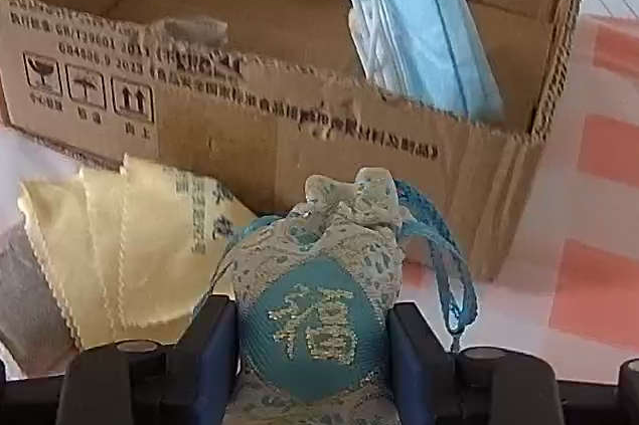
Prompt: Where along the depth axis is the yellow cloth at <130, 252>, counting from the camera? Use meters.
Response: ~0.272 m

